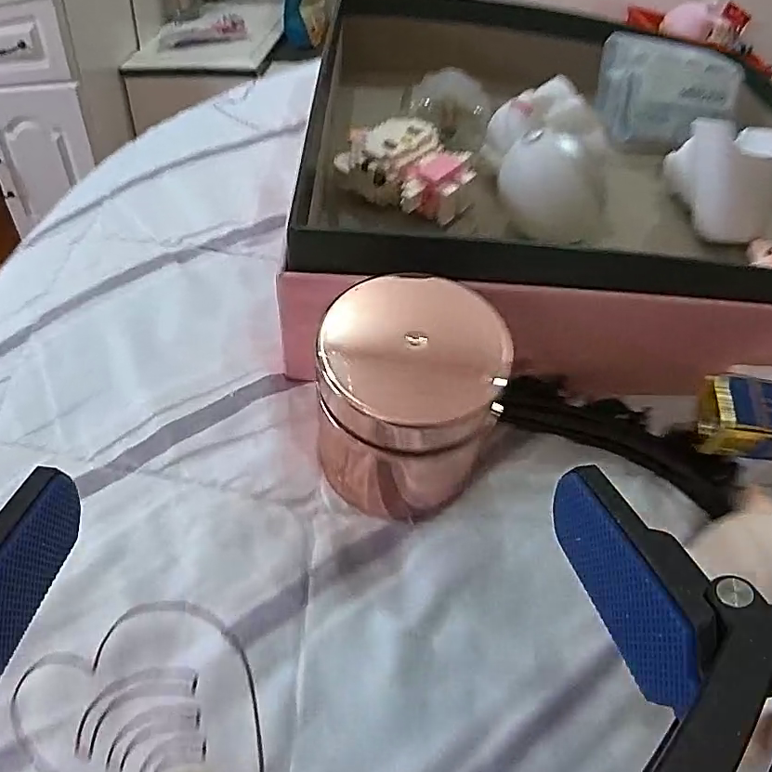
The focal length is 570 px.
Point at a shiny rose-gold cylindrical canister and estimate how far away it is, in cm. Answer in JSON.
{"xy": [410, 354], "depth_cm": 12.6}
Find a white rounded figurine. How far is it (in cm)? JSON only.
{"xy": [549, 174], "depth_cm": 19.1}
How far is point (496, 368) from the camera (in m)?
0.12
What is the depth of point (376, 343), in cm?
12.8
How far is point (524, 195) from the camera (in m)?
0.20
